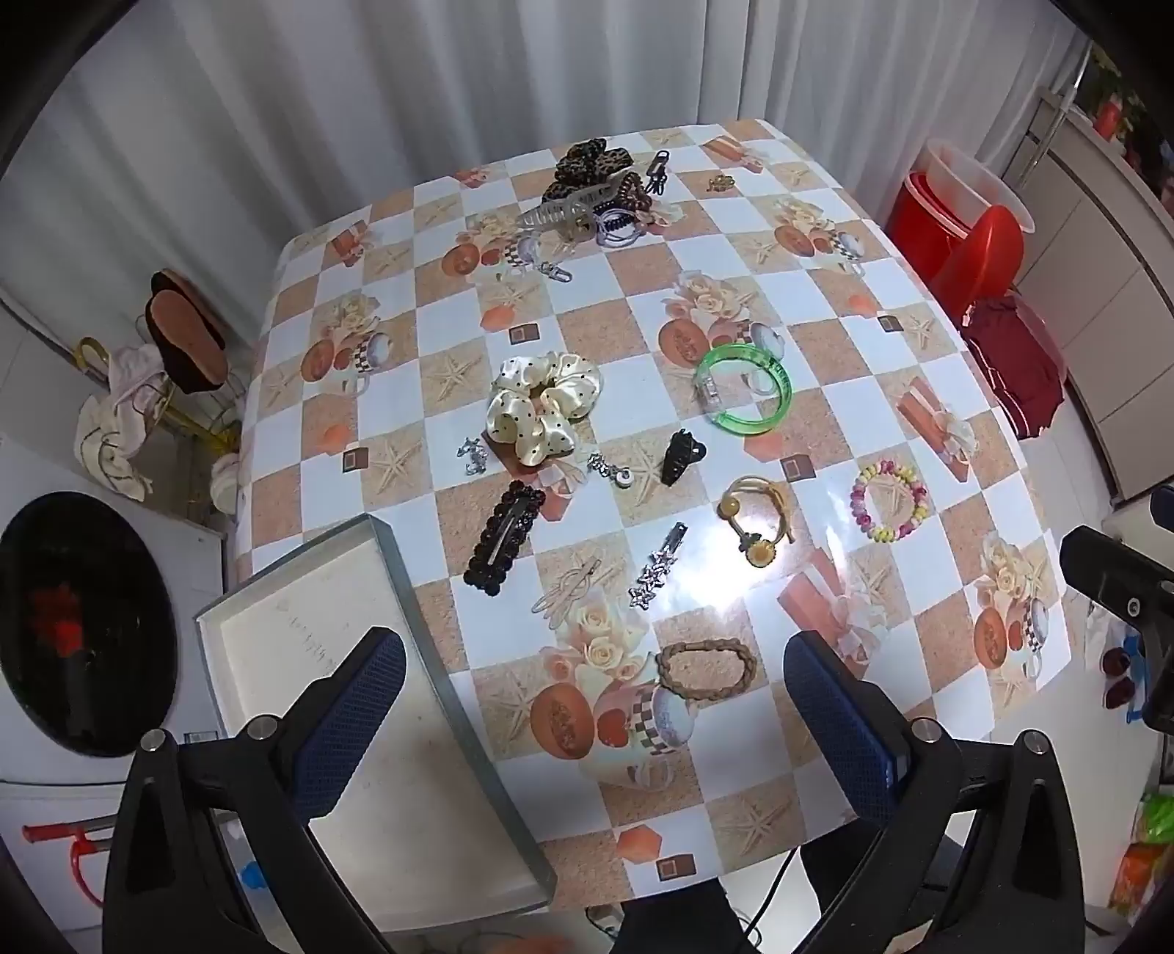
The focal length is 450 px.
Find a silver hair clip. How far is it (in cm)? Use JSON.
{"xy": [654, 574], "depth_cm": 29.9}
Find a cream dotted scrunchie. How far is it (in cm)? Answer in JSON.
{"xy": [569, 379], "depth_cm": 32.7}
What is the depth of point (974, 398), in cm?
31.6
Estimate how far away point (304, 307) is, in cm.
40.9
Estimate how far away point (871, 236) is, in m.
0.383
